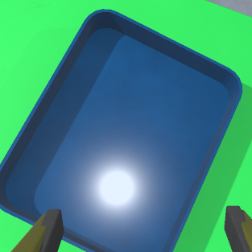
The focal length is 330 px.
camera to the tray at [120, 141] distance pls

~28.1cm

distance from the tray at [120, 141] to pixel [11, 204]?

~9.9cm

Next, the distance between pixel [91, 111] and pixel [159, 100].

~5.9cm

